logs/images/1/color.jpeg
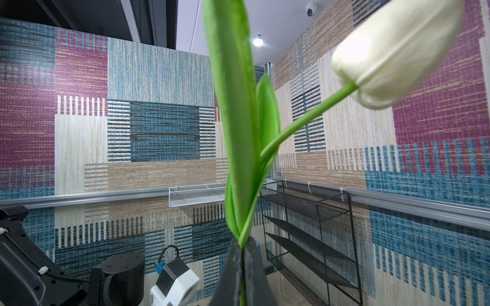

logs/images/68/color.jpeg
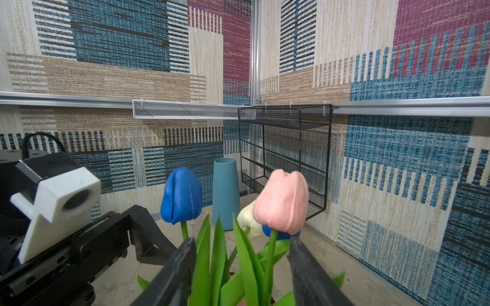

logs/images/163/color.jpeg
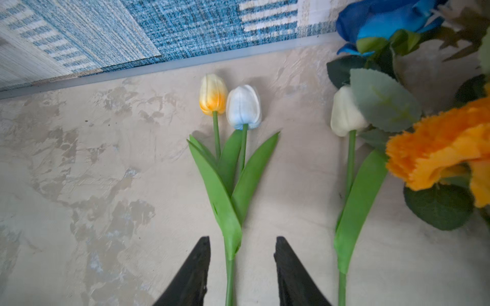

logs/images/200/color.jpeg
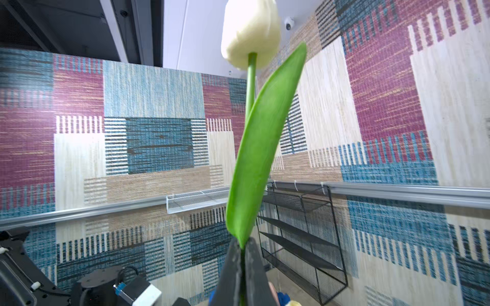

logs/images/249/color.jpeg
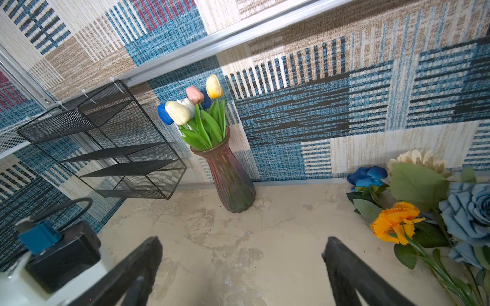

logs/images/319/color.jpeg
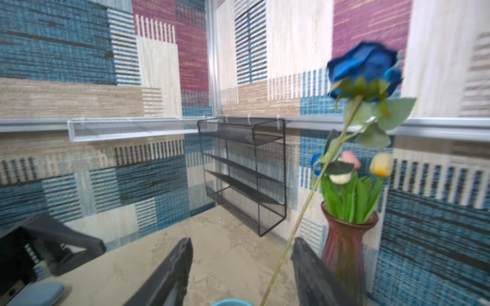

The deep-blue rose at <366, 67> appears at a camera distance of one hundred seventy millimetres.
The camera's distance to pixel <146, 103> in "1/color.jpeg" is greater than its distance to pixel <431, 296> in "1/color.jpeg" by two hundred ninety-four millimetres.
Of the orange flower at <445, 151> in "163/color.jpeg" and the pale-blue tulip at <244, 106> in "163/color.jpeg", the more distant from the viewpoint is the pale-blue tulip.
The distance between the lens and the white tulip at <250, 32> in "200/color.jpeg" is ninety-four millimetres.
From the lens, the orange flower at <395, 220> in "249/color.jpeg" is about two hundred seventy-one millimetres away.
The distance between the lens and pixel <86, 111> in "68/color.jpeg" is five hundred thirty-two millimetres.
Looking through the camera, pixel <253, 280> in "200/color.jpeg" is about sixty-five millimetres away.
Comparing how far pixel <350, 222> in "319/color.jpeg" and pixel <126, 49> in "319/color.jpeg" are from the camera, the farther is pixel <126, 49> in "319/color.jpeg".
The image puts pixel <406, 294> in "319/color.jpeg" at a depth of three hundred sixty-nine millimetres.
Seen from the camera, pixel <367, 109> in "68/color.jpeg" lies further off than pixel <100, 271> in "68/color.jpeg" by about two hundred seven millimetres.
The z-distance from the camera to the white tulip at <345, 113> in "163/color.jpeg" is one hundred forty-three millimetres.
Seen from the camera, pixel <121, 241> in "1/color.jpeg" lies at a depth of six hundred twenty-one millimetres.
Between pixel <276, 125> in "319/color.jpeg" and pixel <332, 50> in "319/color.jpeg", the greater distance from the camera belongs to pixel <276, 125> in "319/color.jpeg".
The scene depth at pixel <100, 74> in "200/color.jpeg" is six hundred seventy millimetres.
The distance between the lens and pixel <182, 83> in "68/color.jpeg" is six hundred fifty-eight millimetres.
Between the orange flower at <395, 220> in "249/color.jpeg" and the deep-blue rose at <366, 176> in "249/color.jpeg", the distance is one hundred fourteen millimetres.
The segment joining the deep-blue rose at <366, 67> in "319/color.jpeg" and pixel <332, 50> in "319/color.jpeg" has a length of two hundred eighty-six millimetres.
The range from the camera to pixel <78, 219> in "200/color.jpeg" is five hundred ninety-nine millimetres.
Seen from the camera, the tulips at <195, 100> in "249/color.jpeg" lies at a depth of three hundred seventy-nine millimetres.
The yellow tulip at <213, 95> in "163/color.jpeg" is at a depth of one hundred eighty-one millimetres.
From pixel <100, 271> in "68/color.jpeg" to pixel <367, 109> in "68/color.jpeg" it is five hundred forty millimetres.
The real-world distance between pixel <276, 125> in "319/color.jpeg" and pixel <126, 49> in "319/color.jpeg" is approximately five hundred fifty-one millimetres.
